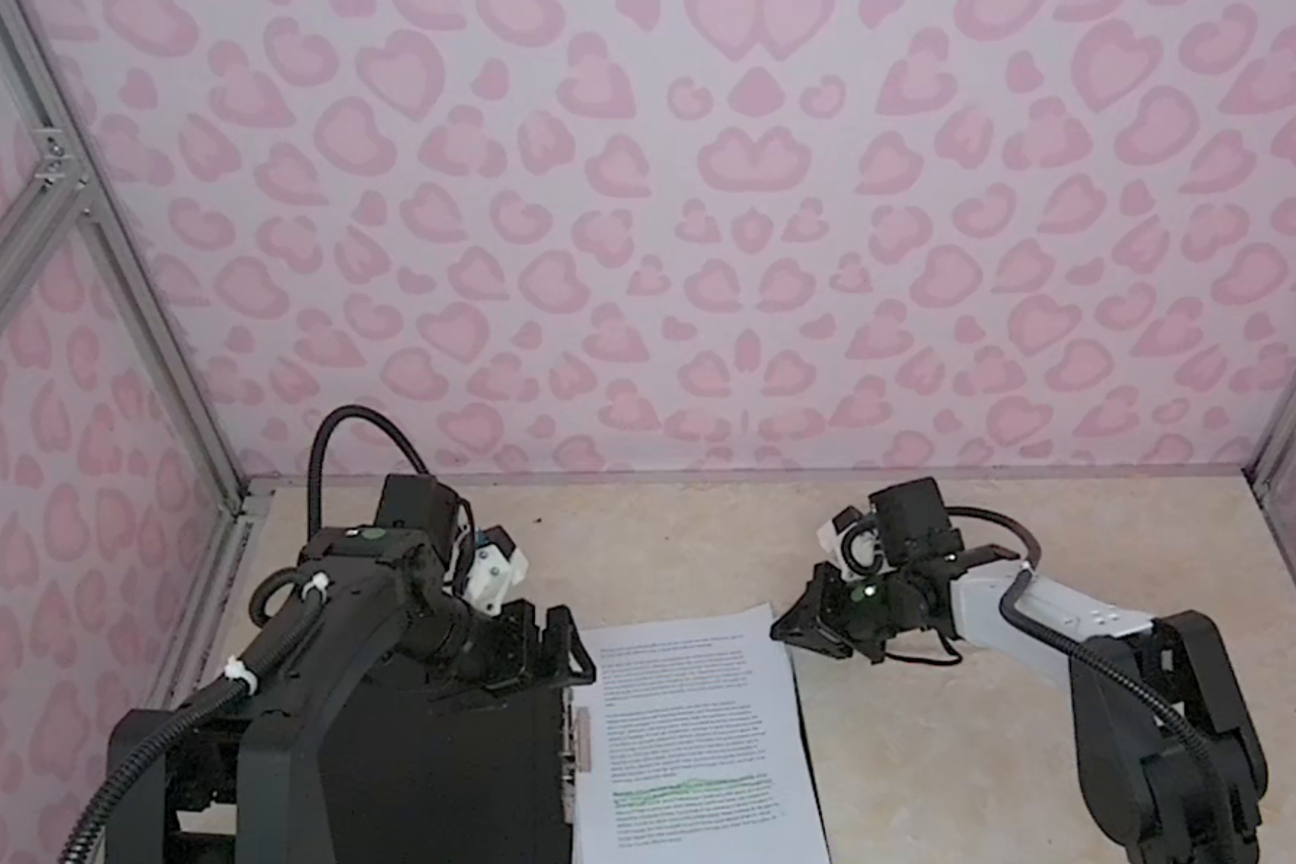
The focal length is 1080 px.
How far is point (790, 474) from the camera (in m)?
1.255
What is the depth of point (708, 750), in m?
1.003
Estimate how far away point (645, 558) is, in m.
1.166
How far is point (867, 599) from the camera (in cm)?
97.0
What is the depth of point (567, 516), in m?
1.196
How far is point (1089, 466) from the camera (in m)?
1.269
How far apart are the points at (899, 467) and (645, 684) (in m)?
0.425
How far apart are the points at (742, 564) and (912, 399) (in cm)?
26.1
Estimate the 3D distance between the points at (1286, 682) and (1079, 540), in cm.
25.1
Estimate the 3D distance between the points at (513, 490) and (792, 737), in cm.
44.2
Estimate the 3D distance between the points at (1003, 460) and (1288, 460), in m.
0.313
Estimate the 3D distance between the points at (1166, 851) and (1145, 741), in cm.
6.6
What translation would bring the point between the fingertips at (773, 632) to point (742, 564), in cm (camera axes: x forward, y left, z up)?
8.7, 2.6, 6.8
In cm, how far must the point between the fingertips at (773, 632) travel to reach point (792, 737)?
11.6
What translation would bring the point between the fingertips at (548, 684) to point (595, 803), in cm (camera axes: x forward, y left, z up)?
2.9, -3.7, -10.9
